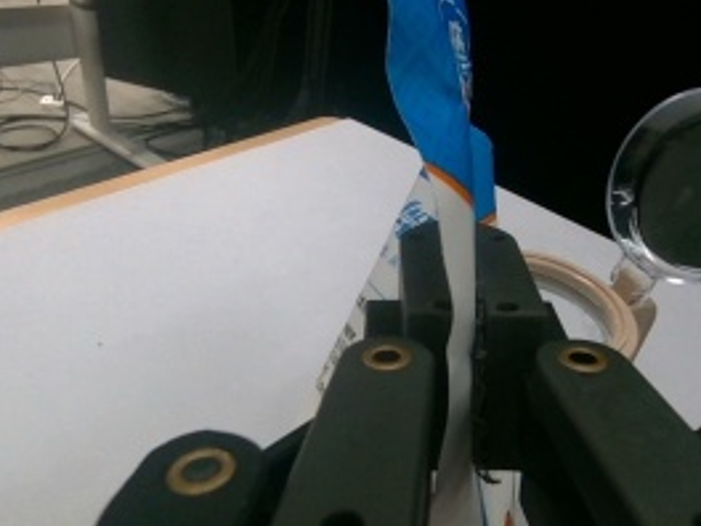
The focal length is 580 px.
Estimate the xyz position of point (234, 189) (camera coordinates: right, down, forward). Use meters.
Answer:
(-0.089, -0.057, 0.468)

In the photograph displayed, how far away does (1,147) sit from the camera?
1818 millimetres

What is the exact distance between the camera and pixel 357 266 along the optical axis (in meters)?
0.402

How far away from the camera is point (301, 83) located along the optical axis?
63.68 inches

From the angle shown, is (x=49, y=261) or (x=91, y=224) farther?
(x=91, y=224)

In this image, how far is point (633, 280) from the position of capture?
0.244m

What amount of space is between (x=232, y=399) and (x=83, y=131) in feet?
6.206

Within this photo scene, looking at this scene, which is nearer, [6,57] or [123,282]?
[123,282]

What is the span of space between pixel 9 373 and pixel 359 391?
283 mm

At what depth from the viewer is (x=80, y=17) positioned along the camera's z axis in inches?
68.35

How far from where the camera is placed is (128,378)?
30.1cm

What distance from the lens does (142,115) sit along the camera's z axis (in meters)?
2.055

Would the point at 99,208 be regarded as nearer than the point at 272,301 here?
No

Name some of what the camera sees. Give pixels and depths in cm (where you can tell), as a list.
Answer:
- roll (593, 306): 25.2 cm
- thin film (460, 251)

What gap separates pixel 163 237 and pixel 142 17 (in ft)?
5.368

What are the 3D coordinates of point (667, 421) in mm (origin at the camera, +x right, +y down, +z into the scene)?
(36, 18, 61)

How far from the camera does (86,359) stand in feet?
1.014

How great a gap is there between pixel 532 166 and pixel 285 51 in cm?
89.3
